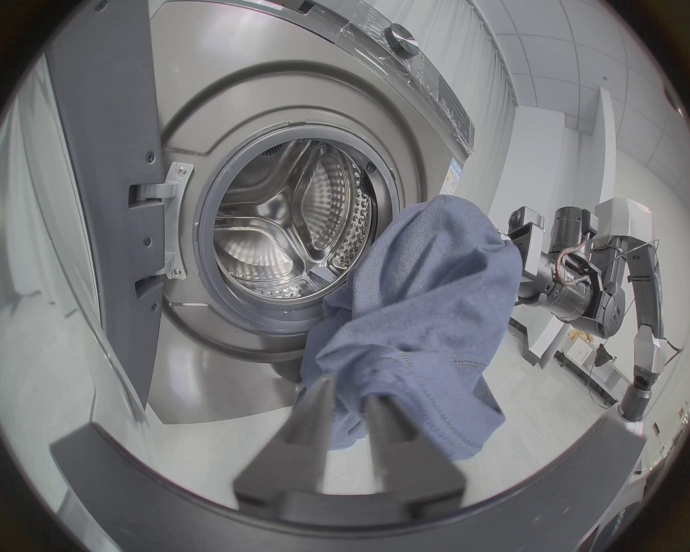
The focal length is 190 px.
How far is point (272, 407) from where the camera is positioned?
1.339ft

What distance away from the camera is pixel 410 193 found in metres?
0.322

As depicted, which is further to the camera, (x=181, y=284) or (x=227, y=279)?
(x=227, y=279)

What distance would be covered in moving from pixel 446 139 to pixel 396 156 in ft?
0.456

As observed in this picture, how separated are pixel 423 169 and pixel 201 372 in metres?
0.531

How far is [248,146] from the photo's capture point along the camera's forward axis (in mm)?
158

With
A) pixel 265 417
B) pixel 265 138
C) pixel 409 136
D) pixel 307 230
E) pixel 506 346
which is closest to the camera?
pixel 265 138

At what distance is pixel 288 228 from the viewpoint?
0.525 m

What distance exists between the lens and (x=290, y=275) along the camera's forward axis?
1.968 ft

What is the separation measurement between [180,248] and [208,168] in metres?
0.095

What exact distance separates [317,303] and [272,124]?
32.1 centimetres

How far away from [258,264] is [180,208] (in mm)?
374

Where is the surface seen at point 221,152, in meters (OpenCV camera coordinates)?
(-0.127, -0.127, 0.150)

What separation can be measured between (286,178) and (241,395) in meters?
0.532

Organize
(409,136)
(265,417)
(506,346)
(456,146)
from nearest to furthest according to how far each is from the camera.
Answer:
1. (409,136)
2. (456,146)
3. (265,417)
4. (506,346)

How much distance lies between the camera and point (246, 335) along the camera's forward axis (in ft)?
0.904

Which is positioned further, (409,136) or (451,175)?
(451,175)

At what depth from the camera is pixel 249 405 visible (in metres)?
0.355

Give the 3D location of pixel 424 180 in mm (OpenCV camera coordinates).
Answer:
(151, -179, 314)

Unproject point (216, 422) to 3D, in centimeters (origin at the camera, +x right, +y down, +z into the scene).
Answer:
(-31.3, 36.0, 32.1)

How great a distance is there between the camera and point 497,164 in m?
1.576

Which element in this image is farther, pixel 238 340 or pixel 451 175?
pixel 451 175

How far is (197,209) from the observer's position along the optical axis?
16.2cm
